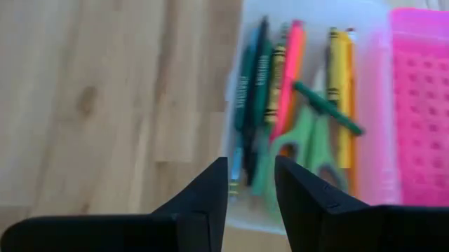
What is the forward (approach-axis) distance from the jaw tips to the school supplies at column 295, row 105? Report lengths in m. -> About 0.112 m, forward only.
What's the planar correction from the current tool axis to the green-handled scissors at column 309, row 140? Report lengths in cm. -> It's 6.0 cm right and 2.5 cm down in the gripper's frame.
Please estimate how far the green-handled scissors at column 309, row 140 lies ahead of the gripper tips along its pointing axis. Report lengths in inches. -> About 3.4 in.
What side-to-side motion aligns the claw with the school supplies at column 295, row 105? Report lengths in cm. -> My estimate is 5.2 cm right.
